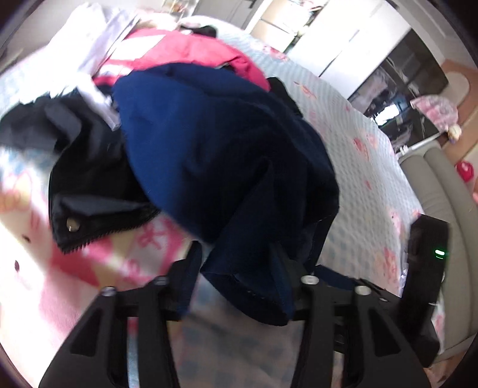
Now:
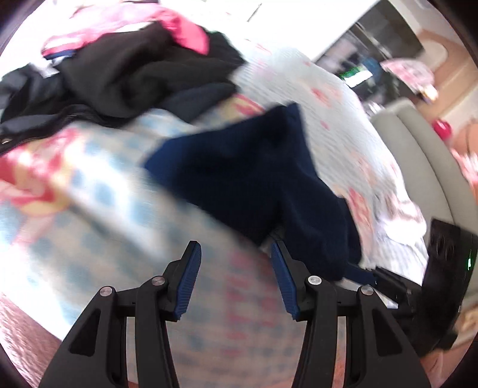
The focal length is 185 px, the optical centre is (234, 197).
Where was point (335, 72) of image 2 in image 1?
[367, 110]
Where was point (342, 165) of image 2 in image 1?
[381, 226]
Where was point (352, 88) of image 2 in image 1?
[383, 128]
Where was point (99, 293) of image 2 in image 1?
on the gripper
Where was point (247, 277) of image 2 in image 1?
hidden
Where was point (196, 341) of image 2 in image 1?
out of view
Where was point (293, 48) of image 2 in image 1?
[335, 91]
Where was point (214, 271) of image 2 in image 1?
[296, 348]
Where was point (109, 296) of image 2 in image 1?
on the gripper
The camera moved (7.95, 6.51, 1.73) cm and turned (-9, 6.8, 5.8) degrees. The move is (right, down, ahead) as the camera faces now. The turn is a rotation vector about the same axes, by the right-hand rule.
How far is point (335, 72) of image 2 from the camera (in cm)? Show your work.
In image 1: (367, 110)
Lens distortion: too large to triangulate
Depth ~ 148.4 cm
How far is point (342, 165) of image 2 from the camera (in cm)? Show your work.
In image 1: (381, 226)
Lens distortion: too large to triangulate
Depth ~ 44.9 cm
